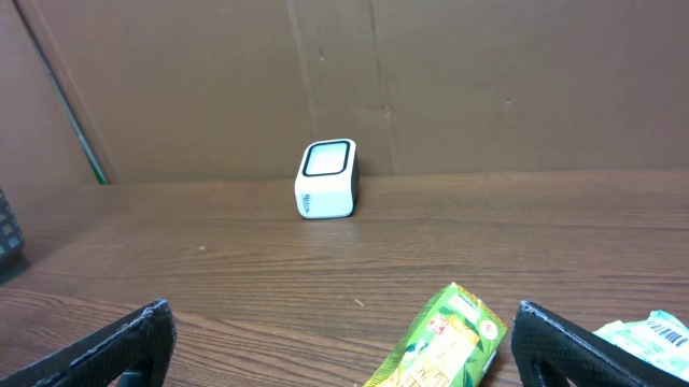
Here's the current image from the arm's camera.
<question>Operator question: is the barcode seen at <665, 332> on the right of the gripper?
A) Yes B) No</question>
<answer>A)</answer>
<question>if the hand moves 20 cm straight ahead, does it still fall short of the barcode seen at <665, 332>
A) No B) Yes</question>
<answer>A)</answer>
<question>Gripper-frame vertical error to the barcode seen at <665, 332>?
A) down 12.3 cm B) up 12.3 cm</question>
<answer>A)</answer>
